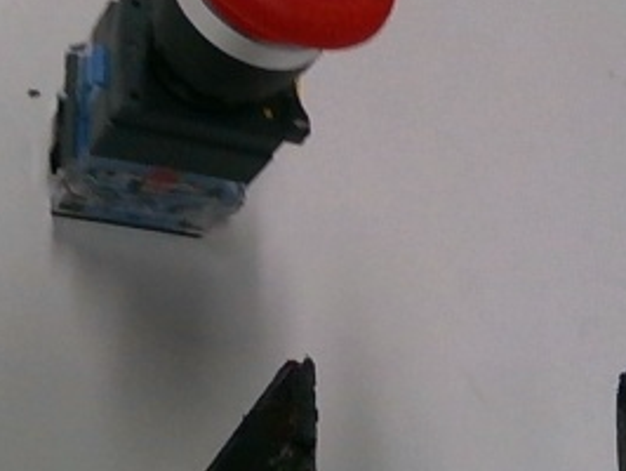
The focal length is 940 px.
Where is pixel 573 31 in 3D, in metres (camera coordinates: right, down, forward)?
(0.088, -0.069, 0.308)

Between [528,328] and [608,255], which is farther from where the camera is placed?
[608,255]

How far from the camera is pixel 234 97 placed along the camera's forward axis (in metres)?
0.156

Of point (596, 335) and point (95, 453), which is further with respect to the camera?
point (596, 335)

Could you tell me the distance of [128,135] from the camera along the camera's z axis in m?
0.161

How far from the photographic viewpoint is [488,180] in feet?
0.830

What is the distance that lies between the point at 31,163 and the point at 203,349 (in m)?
0.050

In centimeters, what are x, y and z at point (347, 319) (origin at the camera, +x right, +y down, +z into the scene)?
(0.8, 1.8, 20.8)

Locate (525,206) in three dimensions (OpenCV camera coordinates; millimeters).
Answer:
(59, -8, 257)

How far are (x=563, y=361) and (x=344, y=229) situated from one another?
0.068m

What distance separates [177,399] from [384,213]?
0.074 meters

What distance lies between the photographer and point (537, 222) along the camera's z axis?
10.07 inches

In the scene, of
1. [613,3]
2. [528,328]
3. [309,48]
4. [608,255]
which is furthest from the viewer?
[613,3]

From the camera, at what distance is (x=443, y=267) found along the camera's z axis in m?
0.230

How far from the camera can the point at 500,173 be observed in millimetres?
257

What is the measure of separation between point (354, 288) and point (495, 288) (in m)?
0.044

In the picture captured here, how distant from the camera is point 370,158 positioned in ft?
0.767

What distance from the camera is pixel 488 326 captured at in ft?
0.753

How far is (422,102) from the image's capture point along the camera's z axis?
253 millimetres

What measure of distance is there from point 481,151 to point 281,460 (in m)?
0.187

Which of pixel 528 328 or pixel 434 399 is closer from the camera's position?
pixel 434 399

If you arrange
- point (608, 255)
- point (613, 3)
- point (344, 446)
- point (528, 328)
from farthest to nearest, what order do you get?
point (613, 3) > point (608, 255) > point (528, 328) > point (344, 446)

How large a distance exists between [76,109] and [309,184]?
0.064 meters
